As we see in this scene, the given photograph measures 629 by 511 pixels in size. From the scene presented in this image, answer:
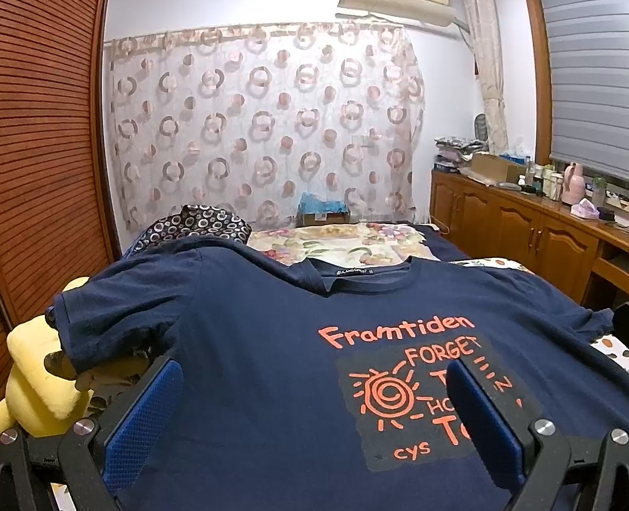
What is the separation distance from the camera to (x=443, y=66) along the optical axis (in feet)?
6.463

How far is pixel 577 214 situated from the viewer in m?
1.090

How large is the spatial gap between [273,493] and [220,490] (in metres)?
0.039

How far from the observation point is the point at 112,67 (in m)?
1.576

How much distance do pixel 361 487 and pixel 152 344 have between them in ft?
0.662

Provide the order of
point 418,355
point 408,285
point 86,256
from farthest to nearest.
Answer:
point 86,256 → point 408,285 → point 418,355

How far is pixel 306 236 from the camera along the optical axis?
1.474 m

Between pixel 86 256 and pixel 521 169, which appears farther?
pixel 521 169

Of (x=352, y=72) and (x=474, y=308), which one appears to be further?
(x=352, y=72)

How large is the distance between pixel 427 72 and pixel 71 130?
2.268 meters

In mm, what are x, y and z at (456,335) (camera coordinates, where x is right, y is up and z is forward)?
(168, -93, 336)

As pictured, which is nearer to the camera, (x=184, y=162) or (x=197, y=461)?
(x=197, y=461)

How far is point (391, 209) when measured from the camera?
2299 millimetres

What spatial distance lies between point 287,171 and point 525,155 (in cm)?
165.6

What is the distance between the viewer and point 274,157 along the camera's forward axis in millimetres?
2058

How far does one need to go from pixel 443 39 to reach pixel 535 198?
1462 millimetres

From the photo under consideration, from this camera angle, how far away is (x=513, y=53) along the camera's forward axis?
1559 mm

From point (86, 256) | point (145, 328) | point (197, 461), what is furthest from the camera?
point (86, 256)

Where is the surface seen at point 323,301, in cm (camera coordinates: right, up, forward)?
(1.2, -5.9, 40.6)

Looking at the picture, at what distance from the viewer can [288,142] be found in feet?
6.694

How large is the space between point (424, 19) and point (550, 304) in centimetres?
237.2

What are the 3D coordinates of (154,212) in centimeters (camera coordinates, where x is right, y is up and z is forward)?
(-113.6, 31.8, 203.6)

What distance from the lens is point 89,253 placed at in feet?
3.211
